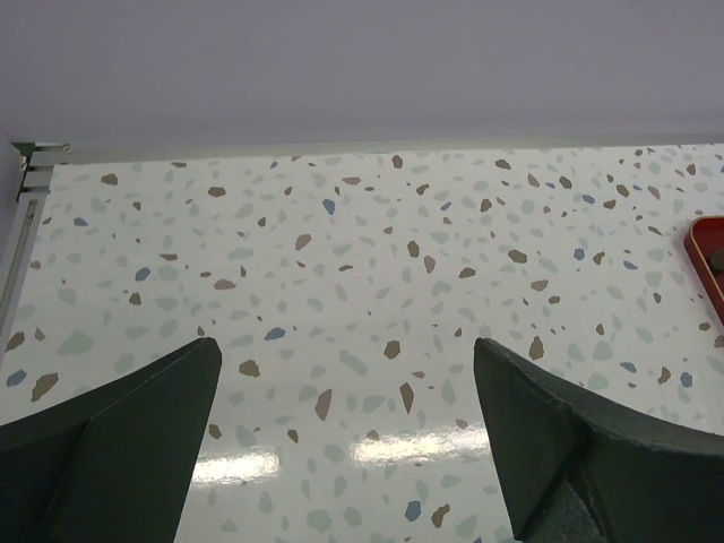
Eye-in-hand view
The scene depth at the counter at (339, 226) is 18.5in.
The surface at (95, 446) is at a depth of 3.1in.
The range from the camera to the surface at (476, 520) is 13.8in.
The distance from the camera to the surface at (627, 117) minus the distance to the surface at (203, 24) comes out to 6.5in.
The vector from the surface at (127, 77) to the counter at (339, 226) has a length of 10.5in.
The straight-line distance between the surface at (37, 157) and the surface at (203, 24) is 10.3in.
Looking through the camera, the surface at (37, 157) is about 19.6in away.
